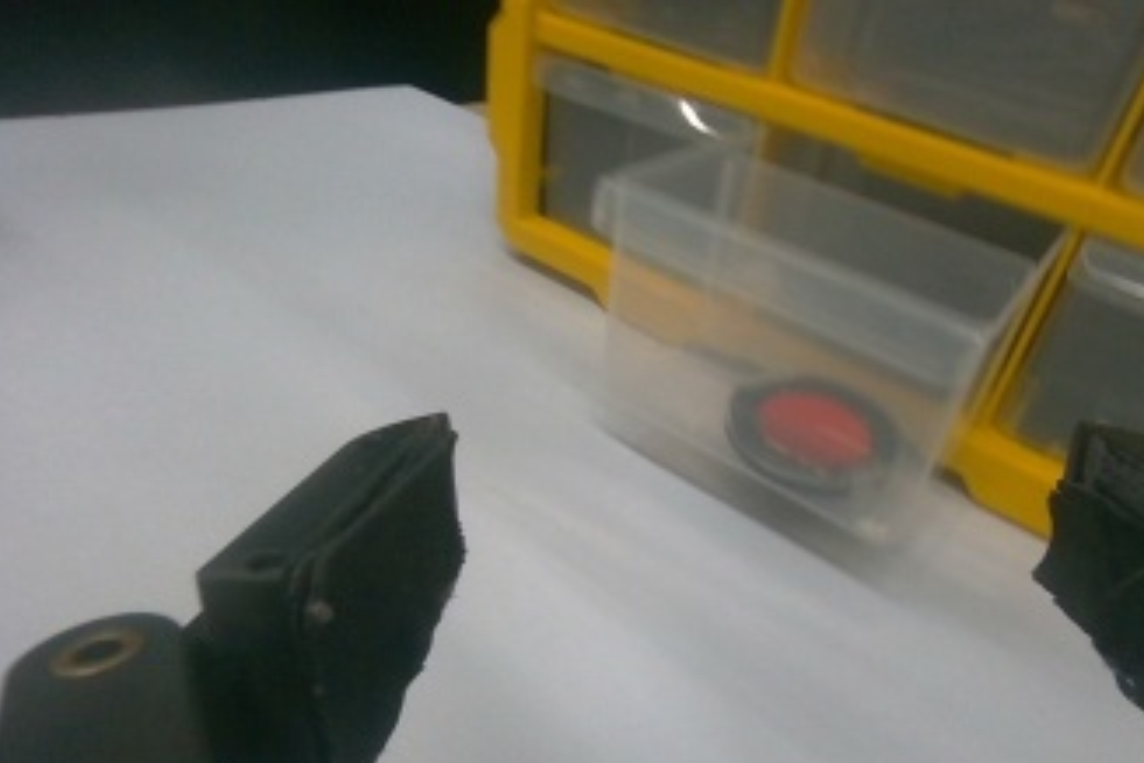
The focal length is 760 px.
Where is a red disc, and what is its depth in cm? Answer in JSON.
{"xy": [816, 428], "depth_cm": 22.7}
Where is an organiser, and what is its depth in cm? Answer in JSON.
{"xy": [809, 309], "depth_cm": 19.9}
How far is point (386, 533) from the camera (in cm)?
7.7
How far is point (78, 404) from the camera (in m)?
0.260
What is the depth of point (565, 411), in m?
0.299
